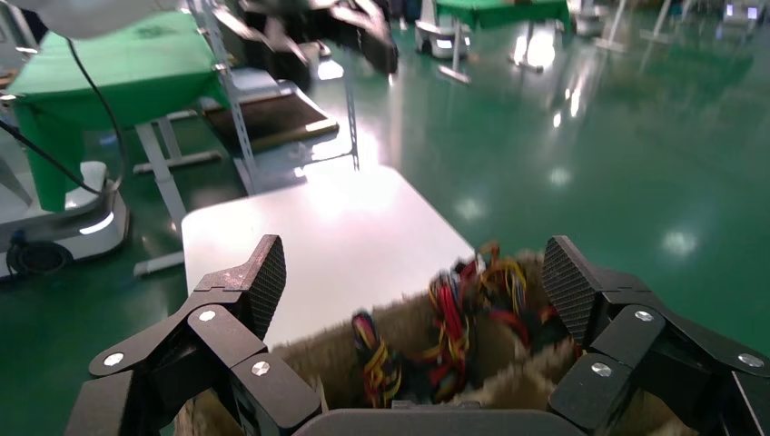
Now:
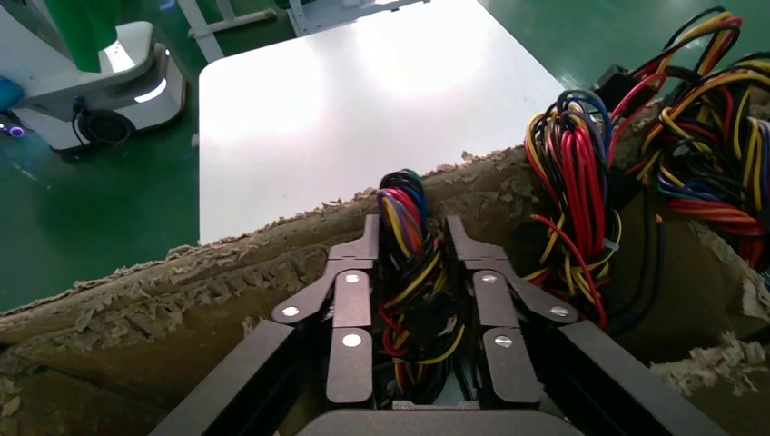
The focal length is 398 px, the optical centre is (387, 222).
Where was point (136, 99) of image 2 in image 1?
[81, 231]
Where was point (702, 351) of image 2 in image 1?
[502, 375]
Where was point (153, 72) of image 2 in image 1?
[102, 206]
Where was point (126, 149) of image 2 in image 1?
[59, 278]
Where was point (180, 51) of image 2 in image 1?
[126, 186]
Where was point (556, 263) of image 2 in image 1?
[445, 342]
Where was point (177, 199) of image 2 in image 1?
[114, 328]
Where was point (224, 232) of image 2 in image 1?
hidden
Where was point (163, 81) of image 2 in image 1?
[111, 214]
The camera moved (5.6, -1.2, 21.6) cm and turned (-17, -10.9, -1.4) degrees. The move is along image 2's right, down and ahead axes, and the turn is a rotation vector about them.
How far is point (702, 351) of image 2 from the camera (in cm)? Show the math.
Same point in image 1: (502, 375)
Lens distortion: small
Corrected for the turn = (502, 375) rotated by (17, 10.9, 1.4) degrees = (576, 260)
Parallax in x = 576 - 702 = -126 px
Pixels from centre = 576 - 387 = 189 px
Depth = (focal length * move right - pixels from centre * move ahead) / parallax = (398 * 5.6 - 189 * 21.6) / (-126) = (2228.8 - 4082.4) / (-126) = -1853.6 / (-126) = 14.7 cm
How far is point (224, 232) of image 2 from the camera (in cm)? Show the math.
Same point in image 1: hidden, so can't triangulate
Depth: about 54.8 cm
